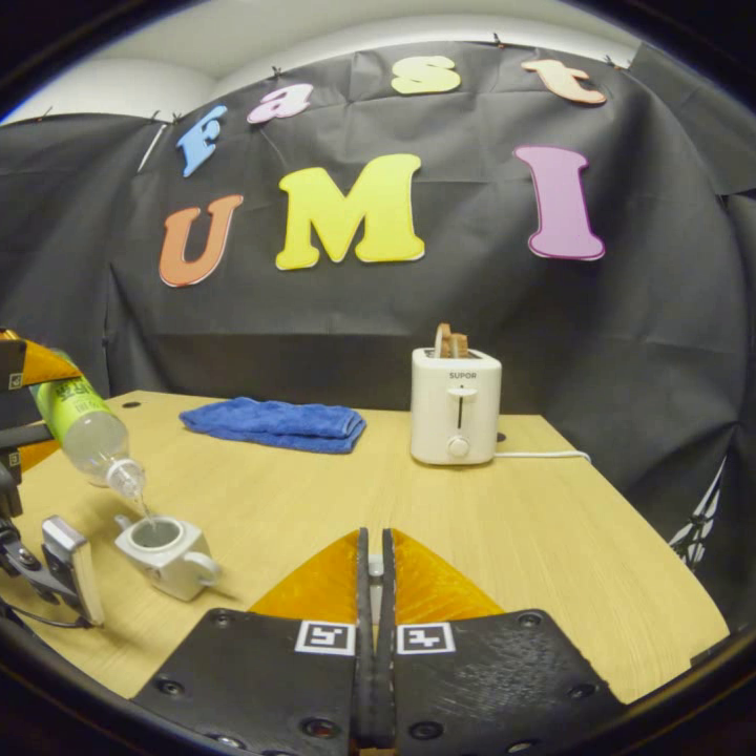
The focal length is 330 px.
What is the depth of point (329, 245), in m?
0.690
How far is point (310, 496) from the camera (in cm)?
38.4
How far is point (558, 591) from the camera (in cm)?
19.2
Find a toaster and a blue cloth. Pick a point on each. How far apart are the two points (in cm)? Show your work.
Toaster: at (455, 381), depth ≈ 43.5 cm
Blue cloth: at (277, 423), depth ≈ 58.1 cm
Gap in the image plane ≈ 29.7 cm
Depth gap = 58.1 − 43.5 = 14.6 cm
Total distance = √(gap in the image plane² + depth gap²) = √(29.7² + 14.6²) = 33.1 cm
